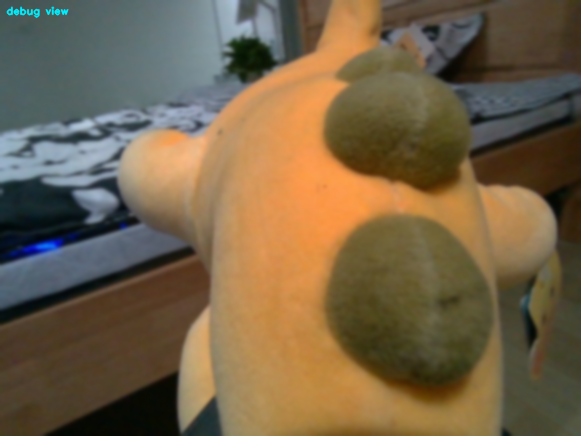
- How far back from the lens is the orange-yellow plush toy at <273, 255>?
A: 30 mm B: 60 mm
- B
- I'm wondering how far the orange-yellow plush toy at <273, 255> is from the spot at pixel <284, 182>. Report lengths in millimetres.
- 14 mm
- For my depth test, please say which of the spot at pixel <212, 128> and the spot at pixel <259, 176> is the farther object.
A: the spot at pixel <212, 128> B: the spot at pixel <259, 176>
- A
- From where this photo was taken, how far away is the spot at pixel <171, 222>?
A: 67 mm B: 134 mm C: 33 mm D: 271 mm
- B
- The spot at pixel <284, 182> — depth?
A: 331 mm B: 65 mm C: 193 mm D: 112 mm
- B
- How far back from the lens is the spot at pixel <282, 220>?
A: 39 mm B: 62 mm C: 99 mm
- B
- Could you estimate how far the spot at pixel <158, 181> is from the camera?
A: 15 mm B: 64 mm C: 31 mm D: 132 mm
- D
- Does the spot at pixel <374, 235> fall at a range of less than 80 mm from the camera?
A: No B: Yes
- B
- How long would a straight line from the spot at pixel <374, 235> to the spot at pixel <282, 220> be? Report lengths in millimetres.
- 17 mm
